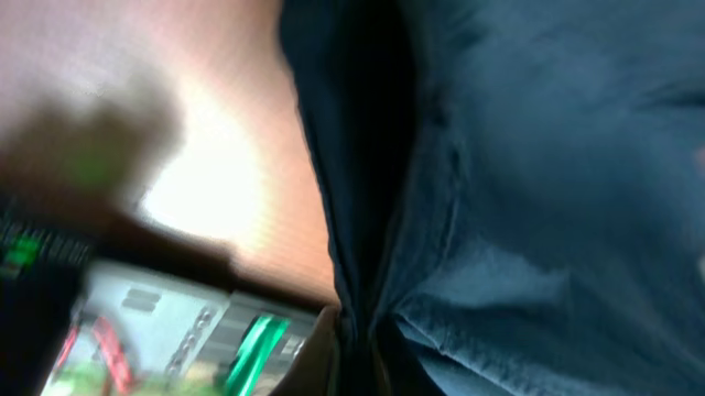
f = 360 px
**Question:** Which lies at the greater depth: the surface at (646, 128) or the surface at (177, 72)?
**Answer:** the surface at (646, 128)

**Question:** Tell me how far into the scene the surface at (118, 310) sits, measured from the camera.
**Answer:** 18.5 cm

**Question:** How far from the surface at (646, 128) is the surface at (110, 186)?
**Answer:** 34.7 cm

